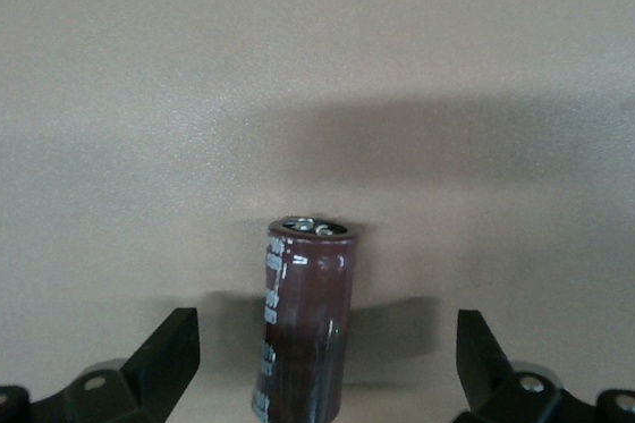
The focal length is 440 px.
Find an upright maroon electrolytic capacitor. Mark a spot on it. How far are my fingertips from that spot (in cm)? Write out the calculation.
Where the fingertips would meet: pixel (327, 333), depth ~ 16.4 cm
Upright maroon electrolytic capacitor: pixel (303, 337), depth ~ 13.4 cm
Ahead = object depth - fingertip depth = 13.4 - 16.4 = -3.0 cm
Right of the fingertips ~ -0.6 cm
Down from the fingertips ~ -1.0 cm
Distance = sqrt(ahead**2 + right**2 + down**2) = sqrt((-3.0)**2 + (-0.6)**2 + (-1.0)**2) = 3.2 cm
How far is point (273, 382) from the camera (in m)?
0.14
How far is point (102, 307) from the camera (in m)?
0.16
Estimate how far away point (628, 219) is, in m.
0.16
